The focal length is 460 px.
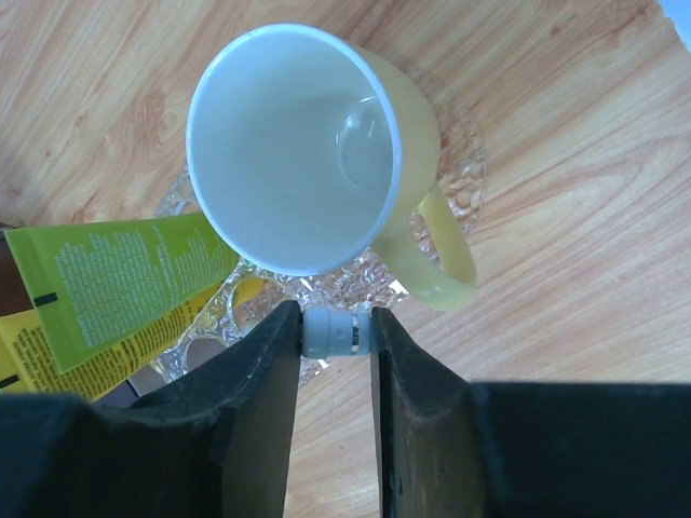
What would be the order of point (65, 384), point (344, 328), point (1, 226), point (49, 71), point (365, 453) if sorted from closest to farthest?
point (344, 328) → point (65, 384) → point (365, 453) → point (49, 71) → point (1, 226)

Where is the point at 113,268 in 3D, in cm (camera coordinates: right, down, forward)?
(-8.0, 0.3, 16.1)

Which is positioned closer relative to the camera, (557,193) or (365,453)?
(557,193)

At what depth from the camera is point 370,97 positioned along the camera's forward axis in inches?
9.03

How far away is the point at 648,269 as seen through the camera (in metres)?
0.212

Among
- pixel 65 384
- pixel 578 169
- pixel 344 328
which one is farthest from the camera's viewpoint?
pixel 578 169

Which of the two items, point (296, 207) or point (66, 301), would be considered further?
point (296, 207)

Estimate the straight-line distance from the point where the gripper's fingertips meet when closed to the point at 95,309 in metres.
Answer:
0.079

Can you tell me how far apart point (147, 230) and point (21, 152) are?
0.267m

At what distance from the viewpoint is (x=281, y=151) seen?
0.206 meters

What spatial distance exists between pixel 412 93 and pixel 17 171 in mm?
343

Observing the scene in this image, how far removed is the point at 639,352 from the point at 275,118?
20.5 centimetres

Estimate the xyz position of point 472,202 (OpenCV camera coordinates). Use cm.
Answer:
(6.5, -2.9, 23.5)

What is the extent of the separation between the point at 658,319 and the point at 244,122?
0.208 metres

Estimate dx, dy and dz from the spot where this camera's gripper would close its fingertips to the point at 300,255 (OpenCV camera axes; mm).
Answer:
(-13, -18, 21)

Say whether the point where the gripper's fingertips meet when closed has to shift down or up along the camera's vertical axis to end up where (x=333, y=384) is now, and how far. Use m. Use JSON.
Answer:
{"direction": "down", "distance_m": 0.064}

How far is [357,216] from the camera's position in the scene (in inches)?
8.55

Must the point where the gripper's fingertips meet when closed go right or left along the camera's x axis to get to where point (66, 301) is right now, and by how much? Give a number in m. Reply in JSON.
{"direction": "left", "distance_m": 0.085}

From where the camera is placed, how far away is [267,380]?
0.085 metres

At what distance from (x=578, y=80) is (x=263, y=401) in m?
0.200

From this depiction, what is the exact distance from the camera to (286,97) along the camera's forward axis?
7.50 inches

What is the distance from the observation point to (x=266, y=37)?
14.2 centimetres

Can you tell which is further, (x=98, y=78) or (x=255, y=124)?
(x=98, y=78)

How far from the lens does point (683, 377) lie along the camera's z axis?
218mm

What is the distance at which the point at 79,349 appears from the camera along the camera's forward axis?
147 mm

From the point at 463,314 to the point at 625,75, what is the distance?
5.38 inches

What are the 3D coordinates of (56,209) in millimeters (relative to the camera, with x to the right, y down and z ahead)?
(-224, -38, 360)
